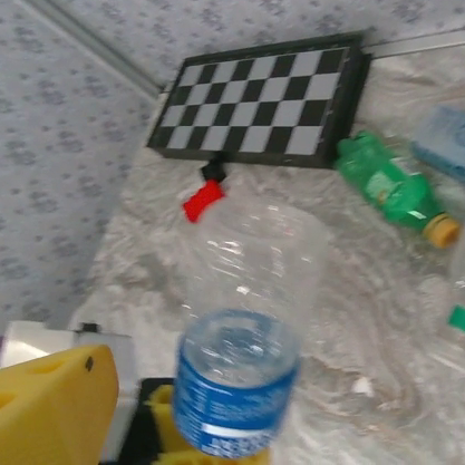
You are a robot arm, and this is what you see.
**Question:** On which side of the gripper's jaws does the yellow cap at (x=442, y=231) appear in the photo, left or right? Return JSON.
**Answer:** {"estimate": "right"}

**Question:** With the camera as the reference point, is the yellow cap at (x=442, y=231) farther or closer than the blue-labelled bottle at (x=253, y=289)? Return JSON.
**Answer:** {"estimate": "farther"}

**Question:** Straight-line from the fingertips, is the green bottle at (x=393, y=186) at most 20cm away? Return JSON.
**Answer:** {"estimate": false}

